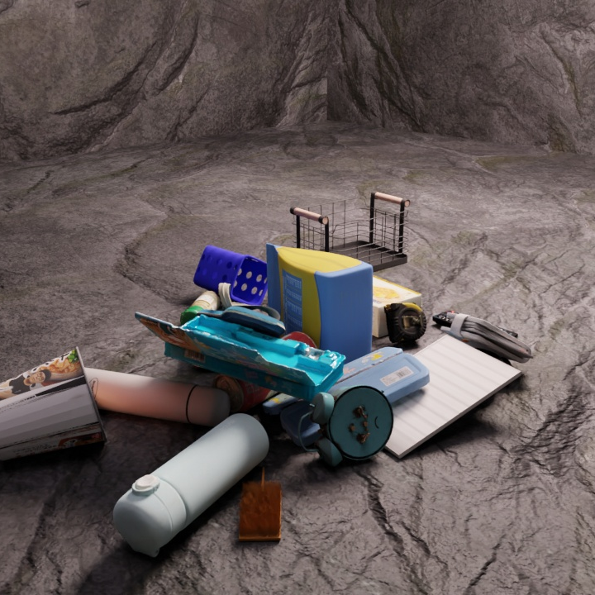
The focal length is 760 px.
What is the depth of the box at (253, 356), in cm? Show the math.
Edges: (134, 314), (342, 374)
Physical span ≈ 27.1 cm
Apparent span = √((342 - 134)² + (374 - 314)²) = 216 px
Depth = focal length × physical span / apparent span = 760 × 27.1 / 216 = 95.4 cm
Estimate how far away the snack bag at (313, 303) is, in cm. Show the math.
Edges: (268, 243), (369, 352)
Physical span ≈ 23.2 cm
Apparent span = √((369 - 268)² + (352 - 243)²) = 149 px
Depth = focal length × physical span / apparent span = 760 × 23.2 / 149 = 118.3 cm
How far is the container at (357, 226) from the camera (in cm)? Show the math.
Edges: (295, 245), (405, 224)
Physical span ≈ 23.7 cm
Apparent span = √((405 - 295)² + (245 - 224)²) = 112 px
Depth = focal length × physical span / apparent span = 760 × 23.7 / 112 = 160.8 cm
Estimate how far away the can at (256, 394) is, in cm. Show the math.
Edges: (228, 395), (313, 344)
Physical span ≈ 14.0 cm
Apparent span = √((313 - 228)² + (395 - 344)²) = 99 px
Depth = focal length × physical span / apparent span = 760 × 14.0 / 99 = 107.5 cm
